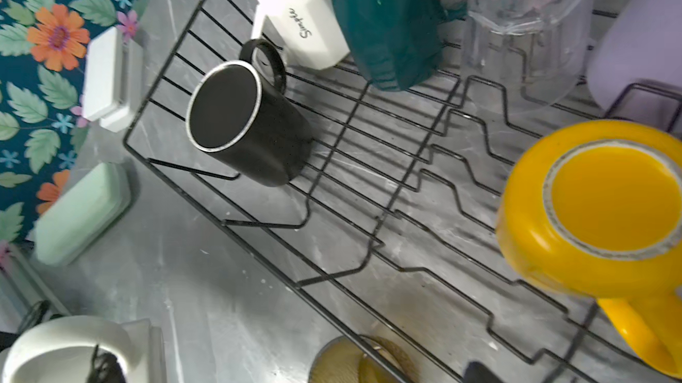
Query: With a gradient filter shading the lower part of the frame, which of the yellow mug seen at column 610, row 223 or the dark green mug seen at column 390, row 11 receives heavier shading?
Result: The yellow mug
Query: Held up as a printed transparency and seen from its reverse side, which side of the dark green mug seen at column 390, row 11 would the black mug seen at column 246, row 124 be on, left or right?
Result: Right
Query: Moving leftward in the image from the dark green mug seen at column 390, row 11, is the gripper heading toward or away from the black mug seen at column 246, row 124?
Result: Toward
